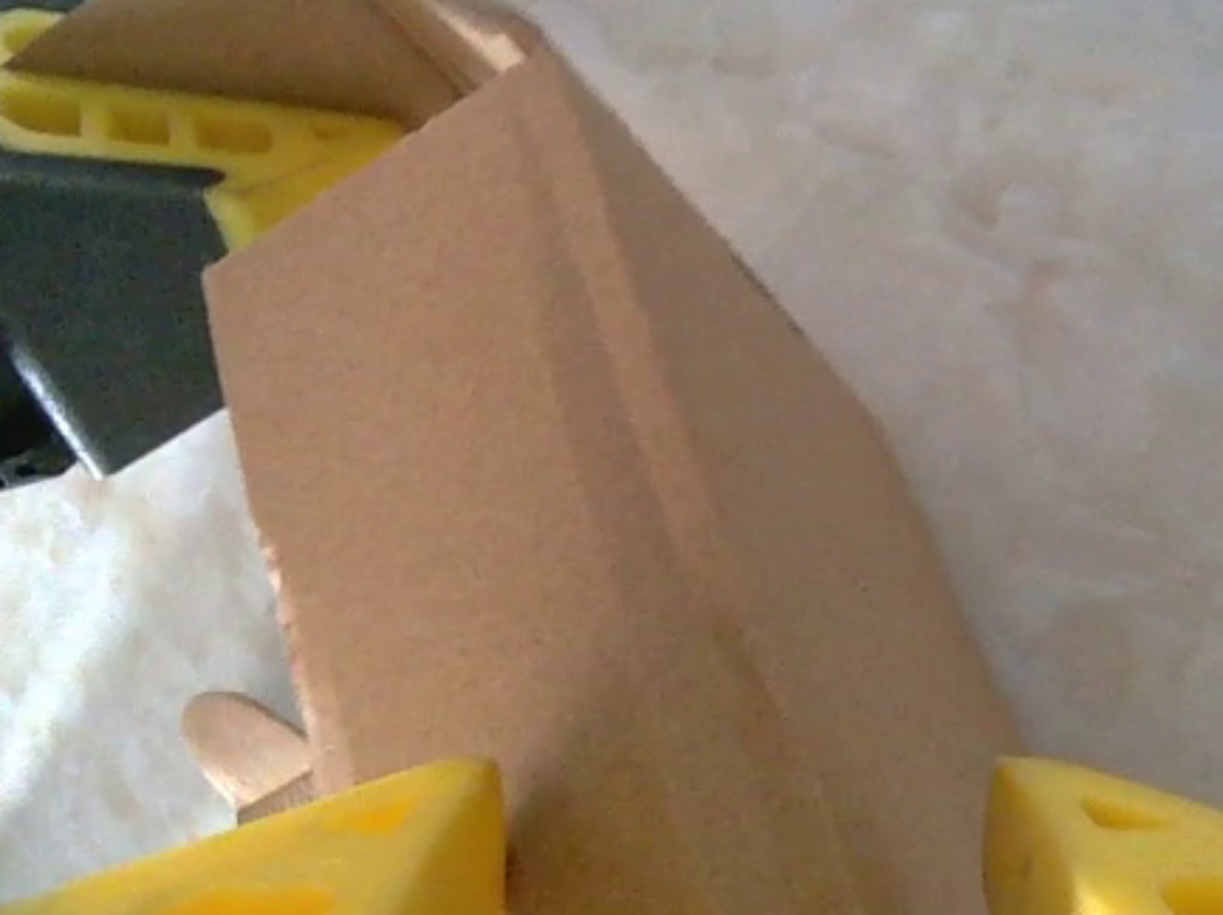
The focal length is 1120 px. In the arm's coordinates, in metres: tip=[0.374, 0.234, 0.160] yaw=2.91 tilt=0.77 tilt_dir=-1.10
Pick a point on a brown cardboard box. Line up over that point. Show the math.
Brown cardboard box: pixel (594, 537)
Going straight down, the gripper lands at: (750, 815)
Error right in the picture: about -0.013 m
Error up in the picture: about 0.023 m
Picture right, in the arm's axes = (cos(yaw), sin(yaw)) = (cos(2.91), sin(2.91)) = (-0.973, 0.230)
Picture up, in the arm's axes = (-sin(yaw), cos(yaw)) = (-0.230, -0.973)
Move = error right * picture right + error up * picture up = -0.013 * (-0.973, 0.230) + 0.023 * (-0.230, -0.973) = (0.007, -0.025) m
New position = tip + move = (0.374, 0.234) + (0.007, -0.025) = (0.381, 0.209) m
Length of the move = sqrt(0.007^2 + (-0.025)^2) = 0.026 m
Lined up before the move (within 0.02 m)? 0.026 >= 0.02, so no
